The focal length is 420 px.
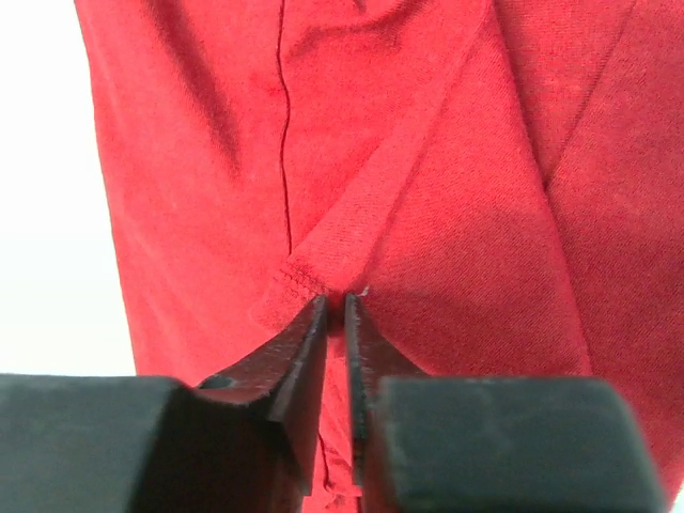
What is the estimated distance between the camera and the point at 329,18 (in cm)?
12.1

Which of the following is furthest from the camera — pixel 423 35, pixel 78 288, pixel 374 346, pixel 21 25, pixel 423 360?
pixel 78 288

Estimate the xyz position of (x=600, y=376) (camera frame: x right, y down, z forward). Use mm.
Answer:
(81, 40, 136)

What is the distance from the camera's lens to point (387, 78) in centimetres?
12.8

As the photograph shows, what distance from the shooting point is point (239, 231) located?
16.2cm

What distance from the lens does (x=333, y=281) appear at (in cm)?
14.7

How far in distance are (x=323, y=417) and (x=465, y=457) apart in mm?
154

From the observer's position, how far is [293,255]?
0.495ft

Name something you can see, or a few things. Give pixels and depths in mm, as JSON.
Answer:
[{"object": "folded sleeve hem", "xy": [294, 282], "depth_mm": 153}]

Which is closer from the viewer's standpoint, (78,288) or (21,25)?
(21,25)

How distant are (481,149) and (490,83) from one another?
0.018m

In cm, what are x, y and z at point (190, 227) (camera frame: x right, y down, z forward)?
(-6.5, -1.1, 17.1)

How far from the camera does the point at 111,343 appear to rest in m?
0.236

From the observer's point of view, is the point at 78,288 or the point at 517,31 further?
the point at 78,288

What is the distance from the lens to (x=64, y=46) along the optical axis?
181mm

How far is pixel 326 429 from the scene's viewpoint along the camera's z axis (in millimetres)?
176

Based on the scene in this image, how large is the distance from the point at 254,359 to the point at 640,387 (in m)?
0.123

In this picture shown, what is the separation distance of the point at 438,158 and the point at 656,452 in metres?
0.121
